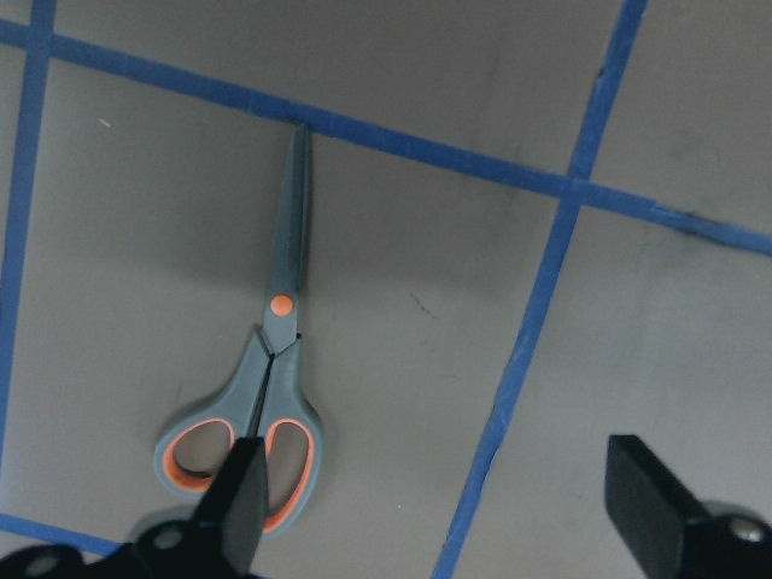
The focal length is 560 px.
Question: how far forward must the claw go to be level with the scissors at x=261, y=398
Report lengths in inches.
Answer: 4.3 inches or so.

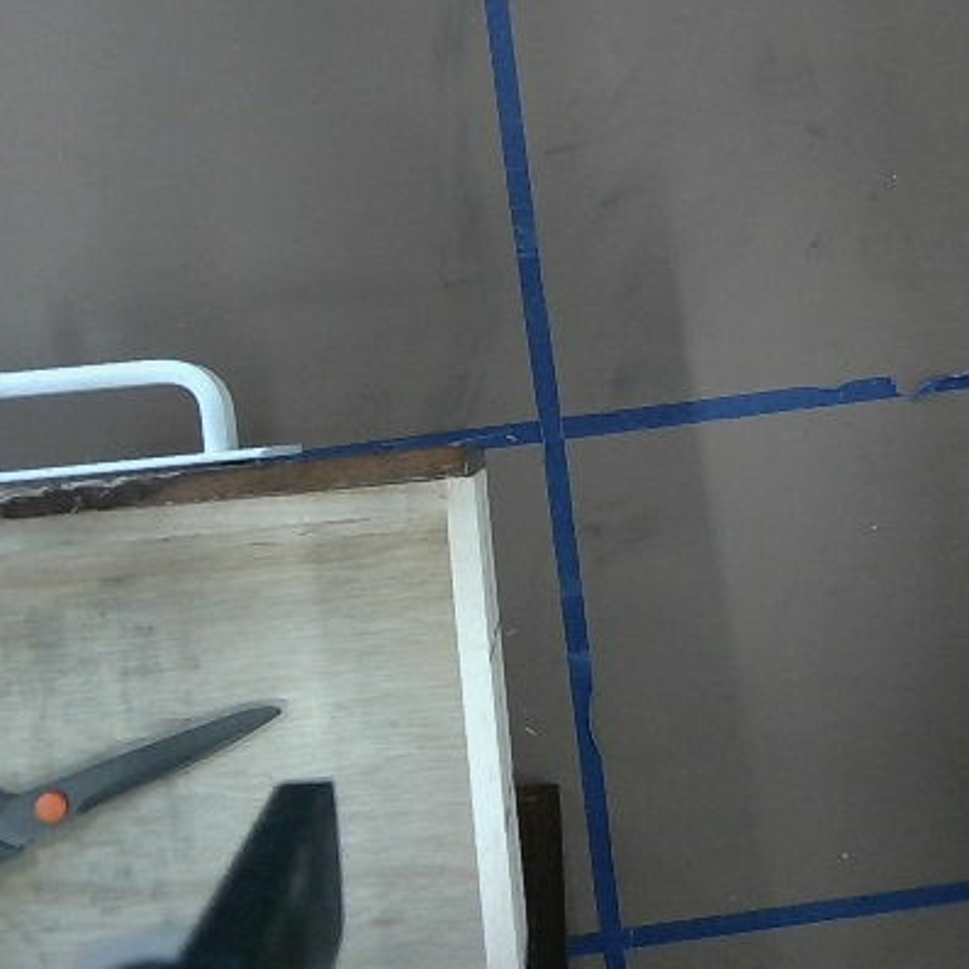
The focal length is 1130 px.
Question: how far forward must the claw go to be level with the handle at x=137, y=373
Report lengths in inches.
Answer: 7.7 inches or so.

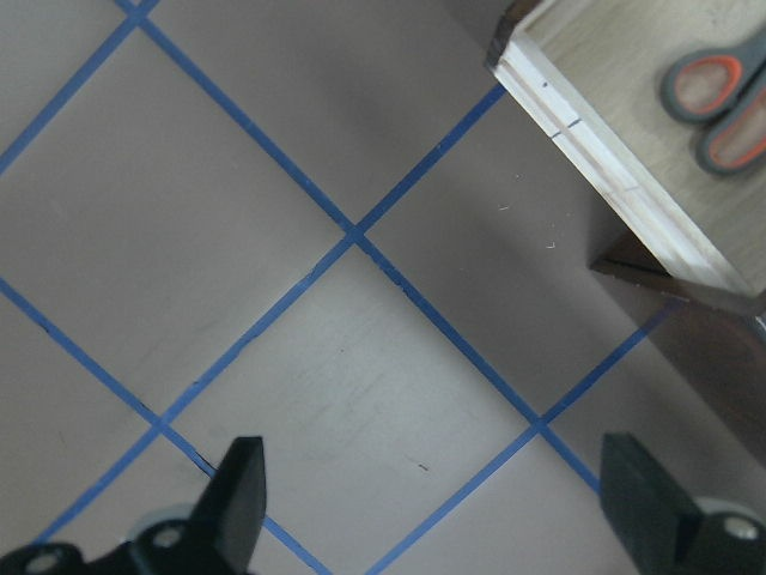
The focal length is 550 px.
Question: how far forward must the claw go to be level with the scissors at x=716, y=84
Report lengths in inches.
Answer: 7.5 inches or so.

